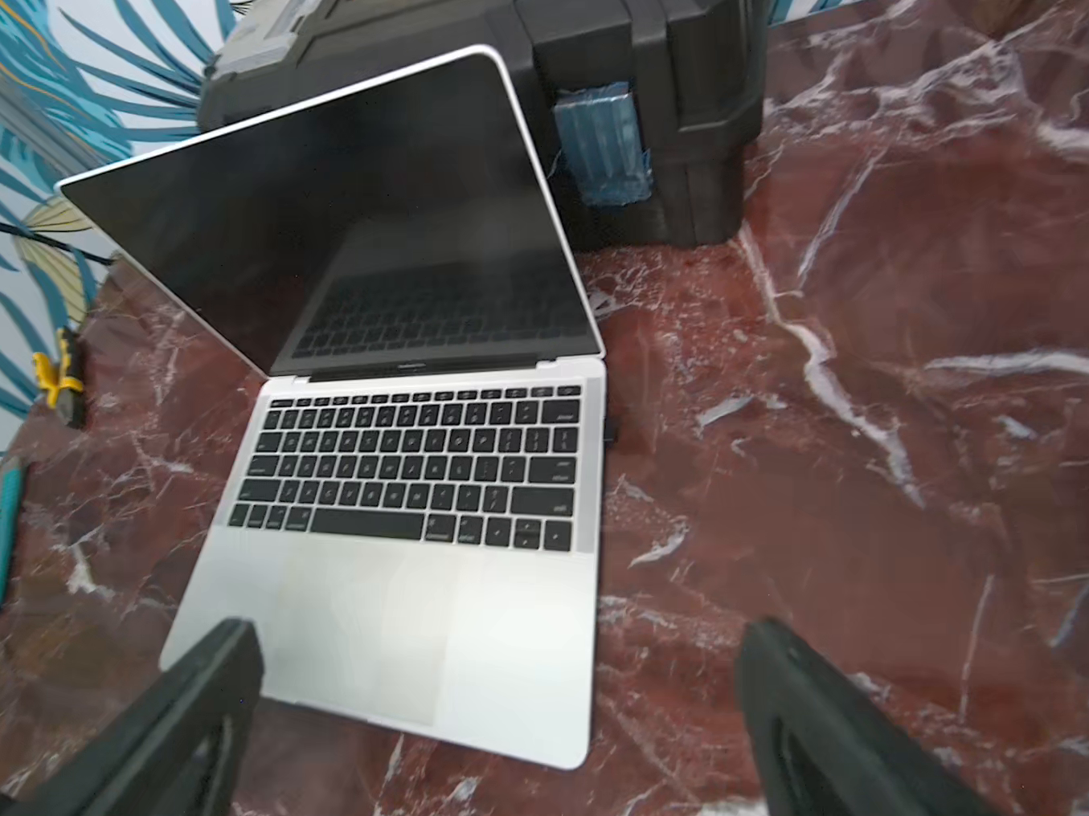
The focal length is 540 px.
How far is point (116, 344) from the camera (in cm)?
62.8
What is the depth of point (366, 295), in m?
0.361
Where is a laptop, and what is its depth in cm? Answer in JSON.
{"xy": [351, 230], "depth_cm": 31.5}
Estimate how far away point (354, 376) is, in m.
0.445
